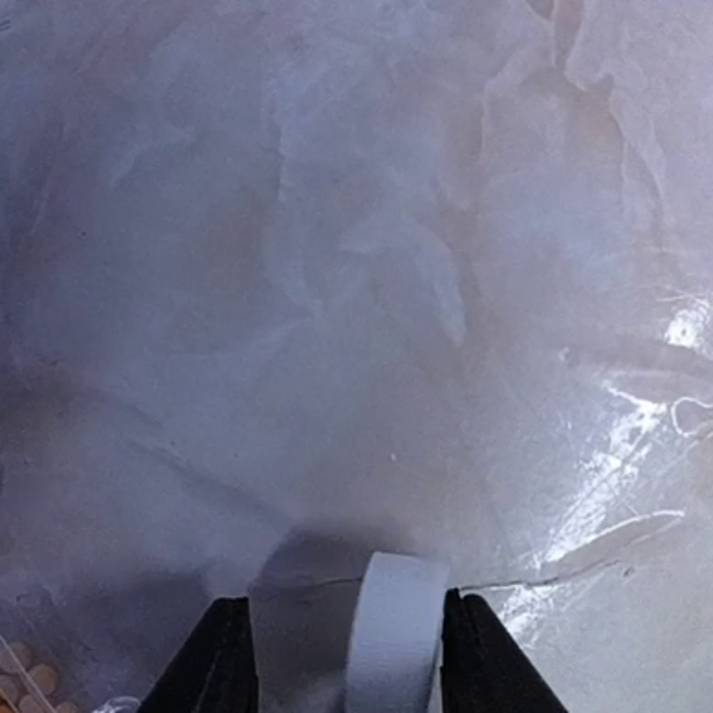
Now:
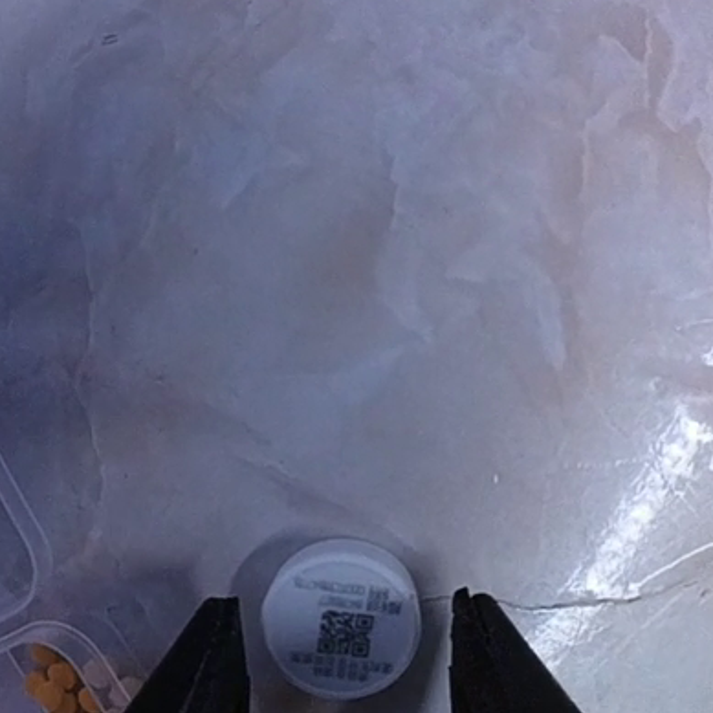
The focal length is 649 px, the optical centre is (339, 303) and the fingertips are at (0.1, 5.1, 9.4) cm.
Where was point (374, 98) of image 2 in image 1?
[263, 69]
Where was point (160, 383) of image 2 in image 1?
[53, 369]
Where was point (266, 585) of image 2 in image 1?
[164, 567]
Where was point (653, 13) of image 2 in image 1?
out of view
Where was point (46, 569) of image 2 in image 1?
out of view
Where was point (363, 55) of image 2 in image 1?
[253, 26]
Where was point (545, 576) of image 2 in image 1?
[451, 557]
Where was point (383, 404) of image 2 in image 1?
[274, 382]
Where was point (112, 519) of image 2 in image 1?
[15, 507]
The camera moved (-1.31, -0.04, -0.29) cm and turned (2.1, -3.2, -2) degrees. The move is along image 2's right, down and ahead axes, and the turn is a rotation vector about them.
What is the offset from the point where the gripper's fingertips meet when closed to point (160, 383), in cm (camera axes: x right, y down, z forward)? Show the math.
Same point in image 1: (53, 369)
Lens distortion: too large to triangulate
Estimated depth ≈ 11.1 cm
Right of the camera = (x - centre x) × depth / focal length = (160 - 339) × 11.1 / 649 = -3.1 cm
Down from the camera = (y - centre y) × depth / focal length = (383 - 303) × 11.1 / 649 = 1.4 cm
Offset = (right, down, depth) - fingertips = (-3.1, 1.4, 11.1) - (0.1, 5.1, 9.4) = (-3.2, -3.7, 1.7) cm
Between the fingers? no
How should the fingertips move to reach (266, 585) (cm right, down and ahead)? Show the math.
Same point in image 1: (164, 567)
Lens distortion: too large to triangulate
Estimated depth ≈ 10.5 cm
Right of the camera ≈ -1.3 cm
Down from the camera ≈ 4.9 cm
Offset = (right, down, depth) - fingertips = (-1.3, 4.9, 10.5) - (0.1, 5.1, 9.4) = (-1.4, -0.2, 1.1) cm
Between the fingers? maybe
